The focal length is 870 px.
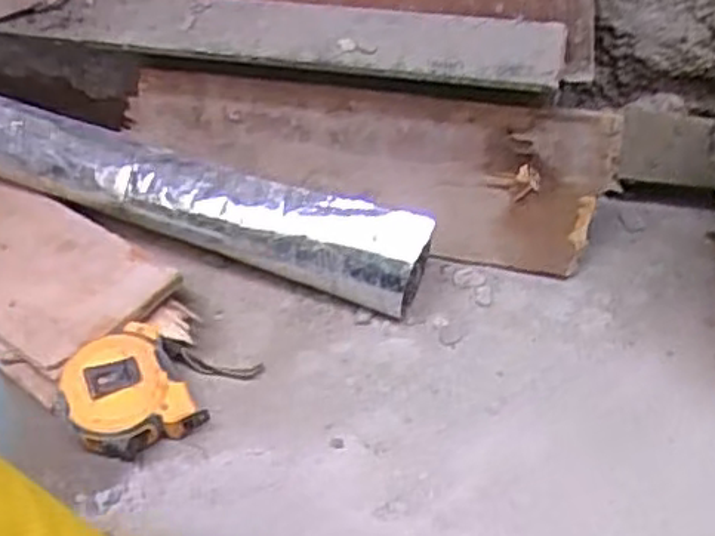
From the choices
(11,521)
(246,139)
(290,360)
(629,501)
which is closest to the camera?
(11,521)

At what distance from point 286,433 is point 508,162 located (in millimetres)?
255

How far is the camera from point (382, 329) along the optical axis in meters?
0.644

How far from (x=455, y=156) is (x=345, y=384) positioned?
19.3cm

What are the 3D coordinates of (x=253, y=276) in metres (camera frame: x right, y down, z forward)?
(-0.082, 0.006, 0.689)

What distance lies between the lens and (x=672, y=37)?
27.88 inches

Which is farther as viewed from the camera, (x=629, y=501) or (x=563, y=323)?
(x=563, y=323)

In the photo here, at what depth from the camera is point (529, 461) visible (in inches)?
21.81

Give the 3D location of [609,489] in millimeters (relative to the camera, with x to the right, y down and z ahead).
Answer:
(155, 136, 537)

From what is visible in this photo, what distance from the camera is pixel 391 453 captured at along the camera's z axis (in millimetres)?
564

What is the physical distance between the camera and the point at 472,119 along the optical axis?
25.61 inches

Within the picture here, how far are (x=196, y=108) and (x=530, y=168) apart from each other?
0.894 ft

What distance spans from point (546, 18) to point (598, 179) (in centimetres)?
13.4

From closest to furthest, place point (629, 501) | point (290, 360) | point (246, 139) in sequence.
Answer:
point (629, 501), point (290, 360), point (246, 139)

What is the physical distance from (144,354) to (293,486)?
13.1 cm

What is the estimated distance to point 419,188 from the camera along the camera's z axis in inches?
26.44

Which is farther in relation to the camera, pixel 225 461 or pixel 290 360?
pixel 290 360

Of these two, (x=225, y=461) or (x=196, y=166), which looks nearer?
(x=225, y=461)

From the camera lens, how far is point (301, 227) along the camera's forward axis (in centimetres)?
65.9

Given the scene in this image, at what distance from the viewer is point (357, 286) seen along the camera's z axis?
632 millimetres

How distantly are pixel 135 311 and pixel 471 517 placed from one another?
0.886 ft

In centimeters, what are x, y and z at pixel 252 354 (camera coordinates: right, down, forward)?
(-7.6, 6.2, 62.8)

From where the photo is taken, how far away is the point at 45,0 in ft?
2.285
